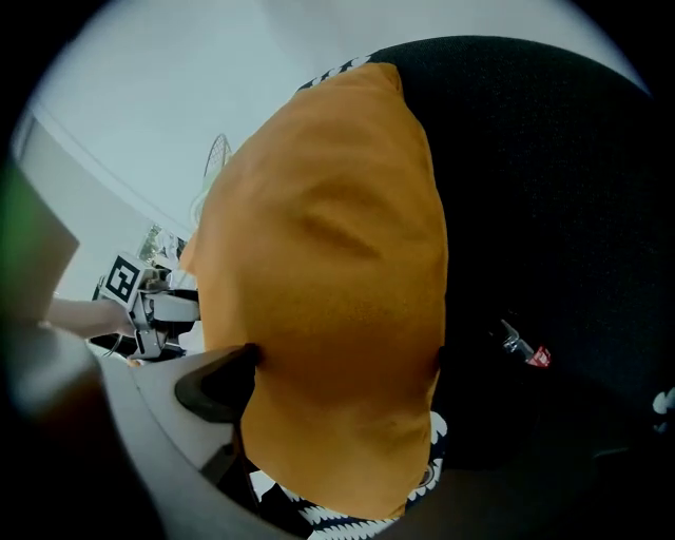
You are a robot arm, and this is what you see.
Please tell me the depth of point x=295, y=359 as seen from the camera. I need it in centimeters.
11.2 cm
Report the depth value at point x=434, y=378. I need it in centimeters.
9.9 cm
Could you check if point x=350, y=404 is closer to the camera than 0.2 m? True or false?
True
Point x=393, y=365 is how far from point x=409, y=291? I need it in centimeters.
5.5 cm
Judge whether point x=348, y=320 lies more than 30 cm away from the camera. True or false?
False
